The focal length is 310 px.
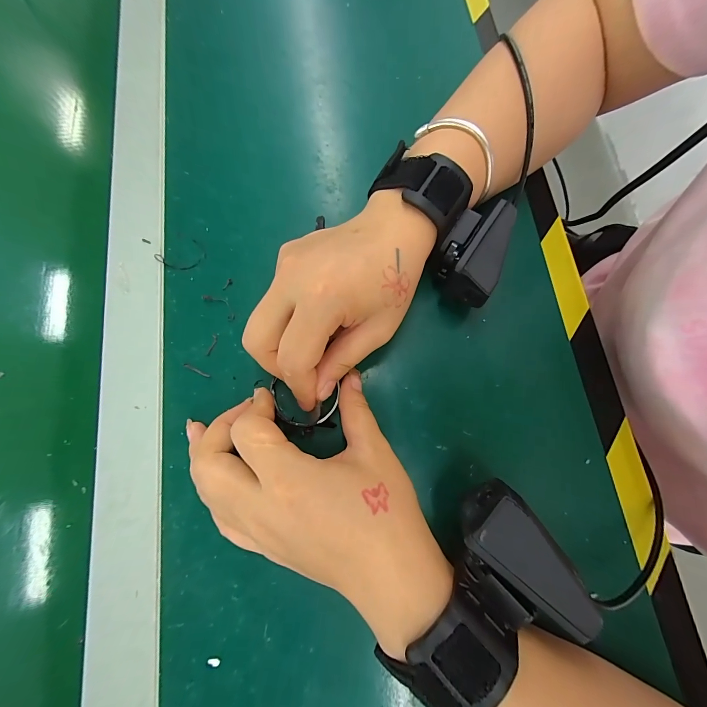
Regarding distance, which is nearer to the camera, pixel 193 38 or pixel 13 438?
pixel 193 38

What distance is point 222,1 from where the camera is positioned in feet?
0.96

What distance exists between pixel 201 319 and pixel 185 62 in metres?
0.24

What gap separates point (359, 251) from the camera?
0.534ft

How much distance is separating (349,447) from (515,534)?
0.09 m

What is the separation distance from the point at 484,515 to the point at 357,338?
10.6 cm

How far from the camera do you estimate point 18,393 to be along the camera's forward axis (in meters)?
0.77

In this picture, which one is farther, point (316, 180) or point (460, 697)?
point (316, 180)

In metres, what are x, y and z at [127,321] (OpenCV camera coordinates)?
(-0.159, -0.023, 0.222)

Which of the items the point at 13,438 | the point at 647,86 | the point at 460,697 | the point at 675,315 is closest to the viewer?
the point at 460,697

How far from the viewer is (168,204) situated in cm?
24.4

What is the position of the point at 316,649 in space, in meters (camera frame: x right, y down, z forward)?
(-0.021, 0.165, 0.175)

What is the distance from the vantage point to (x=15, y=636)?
373 millimetres

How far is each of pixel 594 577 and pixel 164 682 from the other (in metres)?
0.25

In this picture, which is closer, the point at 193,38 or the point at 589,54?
the point at 589,54

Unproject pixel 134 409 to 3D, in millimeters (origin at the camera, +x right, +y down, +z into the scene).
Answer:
(-143, 36, 206)

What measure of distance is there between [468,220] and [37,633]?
0.65 meters

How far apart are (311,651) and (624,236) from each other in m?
0.47

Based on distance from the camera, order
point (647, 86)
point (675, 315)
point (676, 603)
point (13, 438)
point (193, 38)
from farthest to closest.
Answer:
point (13, 438) → point (193, 38) → point (647, 86) → point (676, 603) → point (675, 315)

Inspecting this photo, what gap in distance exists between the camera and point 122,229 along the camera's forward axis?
0.24m

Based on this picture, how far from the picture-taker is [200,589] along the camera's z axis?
0.18m

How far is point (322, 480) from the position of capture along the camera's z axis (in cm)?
14.6

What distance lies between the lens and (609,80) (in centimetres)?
20.7
